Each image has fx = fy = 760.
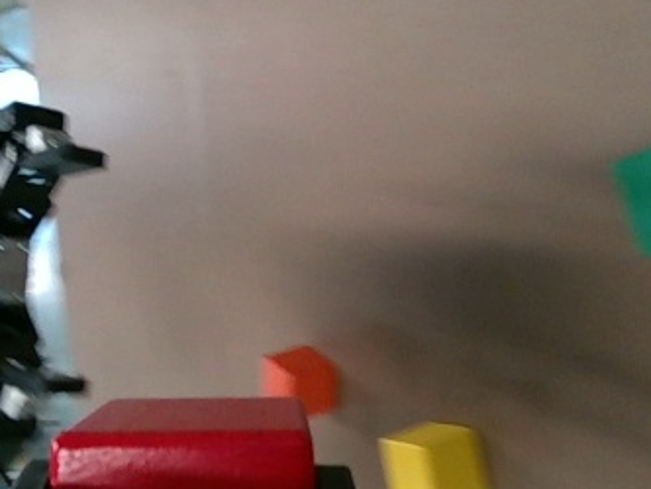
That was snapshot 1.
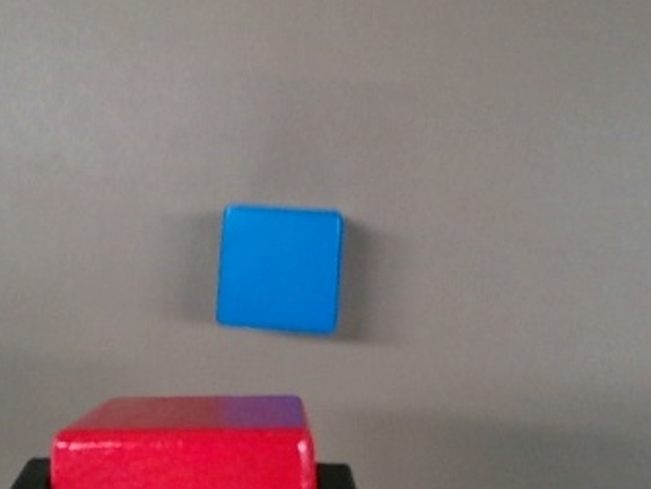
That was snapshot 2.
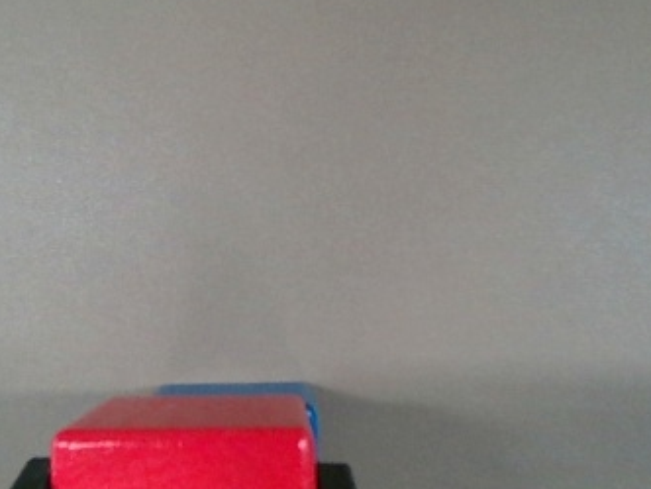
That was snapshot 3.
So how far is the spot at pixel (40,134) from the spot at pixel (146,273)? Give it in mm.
60
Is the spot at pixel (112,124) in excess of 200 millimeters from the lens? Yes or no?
Yes.
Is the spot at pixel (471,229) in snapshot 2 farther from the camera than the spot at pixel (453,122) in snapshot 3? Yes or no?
Yes.
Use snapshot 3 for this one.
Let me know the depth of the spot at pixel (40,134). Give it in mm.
247
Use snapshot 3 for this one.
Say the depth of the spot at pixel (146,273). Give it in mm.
246
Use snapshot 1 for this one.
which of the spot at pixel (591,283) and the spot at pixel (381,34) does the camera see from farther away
spot at pixel (381,34)
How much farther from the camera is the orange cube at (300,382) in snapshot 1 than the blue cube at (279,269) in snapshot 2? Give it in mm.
400
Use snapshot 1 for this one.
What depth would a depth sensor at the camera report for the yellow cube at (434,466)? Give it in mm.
558
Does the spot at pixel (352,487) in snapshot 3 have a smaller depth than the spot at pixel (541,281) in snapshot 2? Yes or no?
Yes.
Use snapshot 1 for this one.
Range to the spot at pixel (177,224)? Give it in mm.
984
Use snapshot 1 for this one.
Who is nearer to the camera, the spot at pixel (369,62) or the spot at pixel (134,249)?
spot at pixel (369,62)
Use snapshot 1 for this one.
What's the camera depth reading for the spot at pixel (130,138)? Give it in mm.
1073
